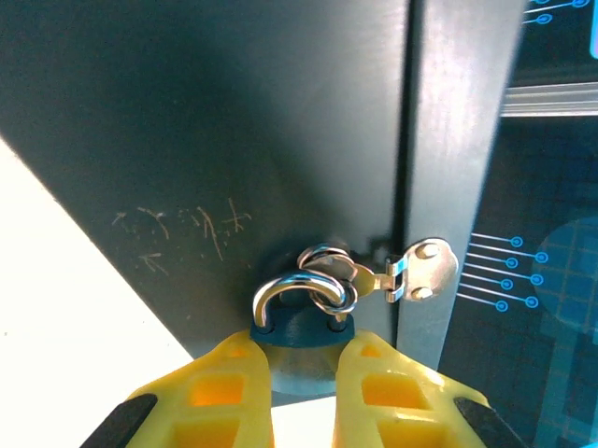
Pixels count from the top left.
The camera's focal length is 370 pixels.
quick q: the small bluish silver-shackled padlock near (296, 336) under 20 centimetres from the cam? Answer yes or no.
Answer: Yes.
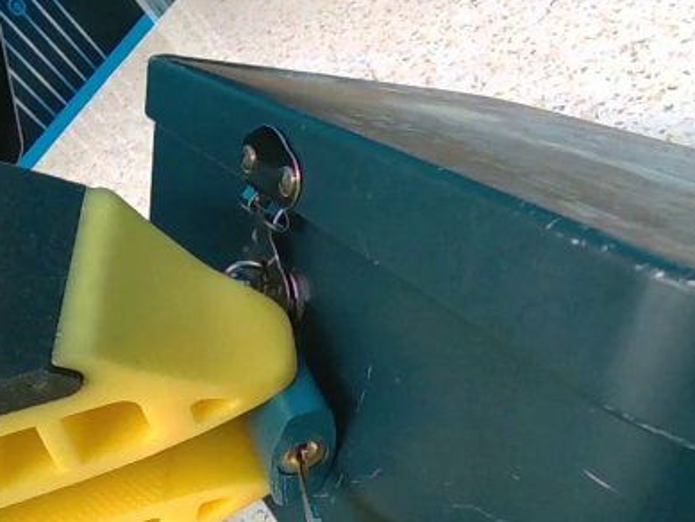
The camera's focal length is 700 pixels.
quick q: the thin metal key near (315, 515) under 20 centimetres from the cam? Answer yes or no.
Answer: Yes.
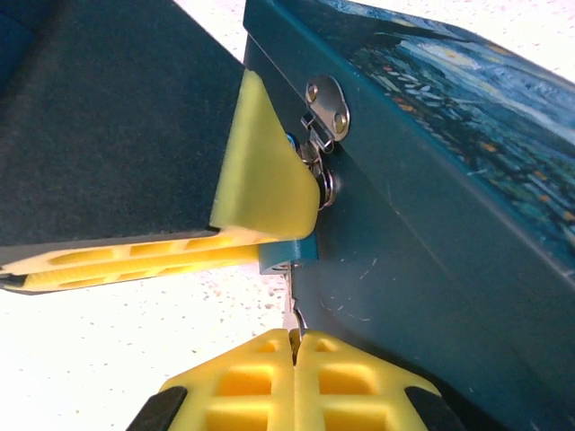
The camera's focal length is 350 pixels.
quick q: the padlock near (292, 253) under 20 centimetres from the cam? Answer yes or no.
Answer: Yes.
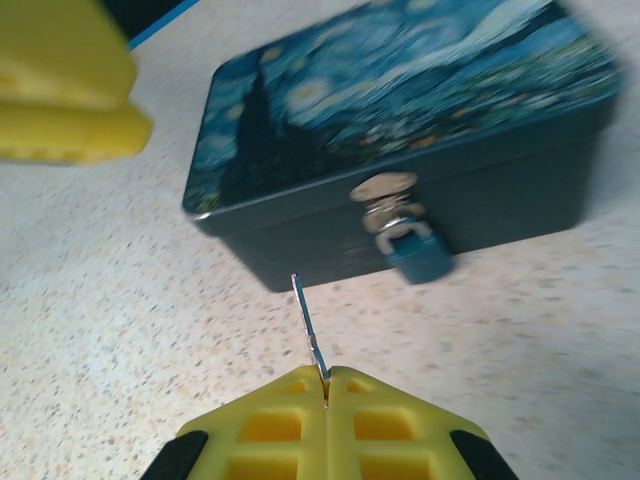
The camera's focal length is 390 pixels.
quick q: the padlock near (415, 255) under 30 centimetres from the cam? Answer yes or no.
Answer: Yes.
